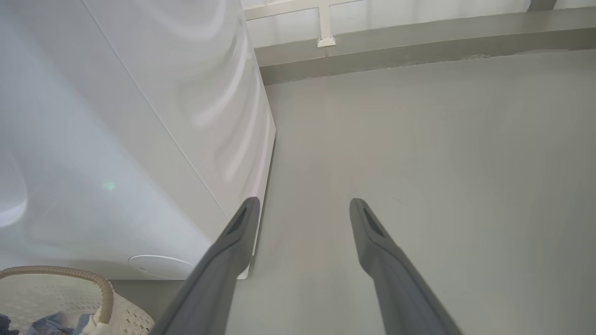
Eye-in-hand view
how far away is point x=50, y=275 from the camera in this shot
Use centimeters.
33.0 cm
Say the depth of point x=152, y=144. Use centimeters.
20.3 cm
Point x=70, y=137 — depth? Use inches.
6.5 in
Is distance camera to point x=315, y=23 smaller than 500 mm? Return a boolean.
false
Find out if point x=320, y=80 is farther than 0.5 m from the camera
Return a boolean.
true
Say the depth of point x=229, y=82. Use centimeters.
37.8 cm
